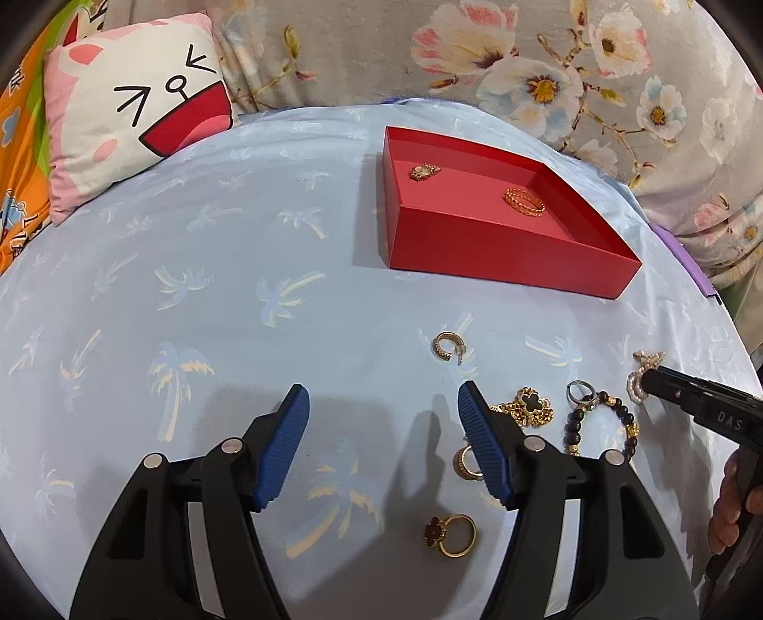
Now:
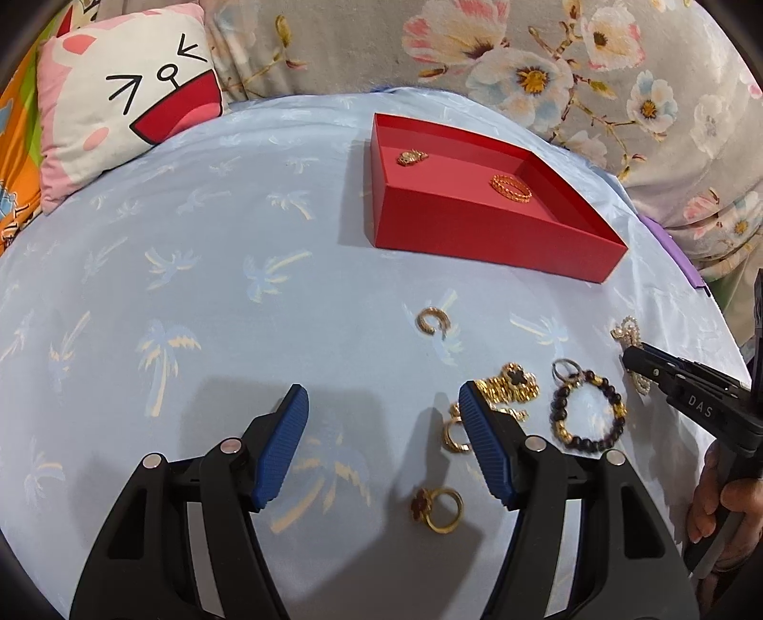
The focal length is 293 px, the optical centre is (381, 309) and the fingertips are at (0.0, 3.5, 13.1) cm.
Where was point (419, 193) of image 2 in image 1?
[433, 213]
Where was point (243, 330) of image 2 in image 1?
[257, 355]
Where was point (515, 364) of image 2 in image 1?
[530, 389]
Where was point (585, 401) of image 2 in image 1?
[598, 423]
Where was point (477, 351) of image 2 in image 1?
[492, 376]
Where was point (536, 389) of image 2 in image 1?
[551, 414]
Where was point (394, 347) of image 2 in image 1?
[409, 374]
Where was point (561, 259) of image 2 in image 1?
[574, 275]
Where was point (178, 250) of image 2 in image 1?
[189, 269]
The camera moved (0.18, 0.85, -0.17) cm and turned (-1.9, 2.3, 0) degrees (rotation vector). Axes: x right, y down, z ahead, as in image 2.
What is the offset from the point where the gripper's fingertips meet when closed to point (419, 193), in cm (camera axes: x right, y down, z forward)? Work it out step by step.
Match in image 1: (433, 213)
Lens distortion: too large to triangulate
Estimated depth: about 17.2 cm
Right of the camera: about 2.3 cm
Down from the camera: about -7.2 cm
Offset = (right, down, depth) - fingertips = (2.3, -7.2, 17.2) - (0.0, 3.5, 13.1) = (2.3, -10.7, 4.1) cm
If I closed now, would that point be between the fingertips? no
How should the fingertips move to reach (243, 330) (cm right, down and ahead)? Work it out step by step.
Match in image 1: (257, 355)
Lens distortion: too large to triangulate
Estimated depth: about 14.2 cm
Right of the camera: about -7.3 cm
Down from the camera: about 1.1 cm
Offset = (right, down, depth) - fingertips = (-7.3, 1.1, 14.2) - (0.0, 3.5, 13.1) = (-7.3, -2.4, 1.1) cm
If I closed now, would that point be between the fingertips? no
